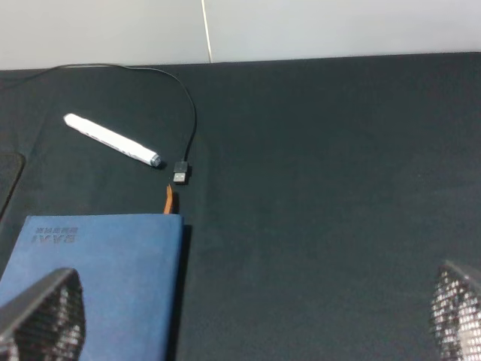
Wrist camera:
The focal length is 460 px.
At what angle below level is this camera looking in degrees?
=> 48
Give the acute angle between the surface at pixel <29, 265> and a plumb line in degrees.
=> 89
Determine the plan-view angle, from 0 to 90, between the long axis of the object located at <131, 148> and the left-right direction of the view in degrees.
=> 35
